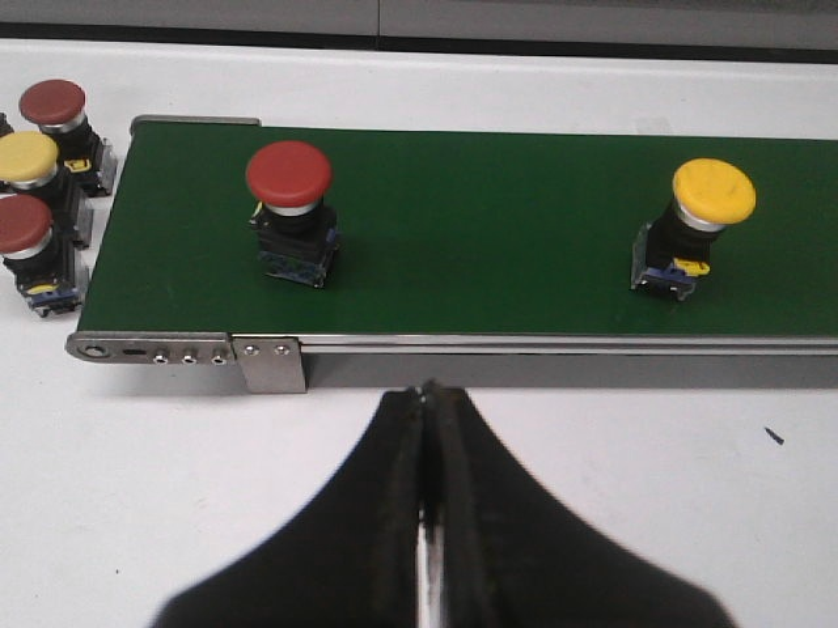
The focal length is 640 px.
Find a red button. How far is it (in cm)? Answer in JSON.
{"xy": [290, 173], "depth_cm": 29.7}
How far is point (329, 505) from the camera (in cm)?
7.7
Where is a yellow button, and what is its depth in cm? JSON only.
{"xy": [714, 190], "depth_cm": 30.7}
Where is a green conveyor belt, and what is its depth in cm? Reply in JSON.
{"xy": [478, 232], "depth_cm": 37.2}
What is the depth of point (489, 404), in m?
0.389
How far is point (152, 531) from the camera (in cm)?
33.7
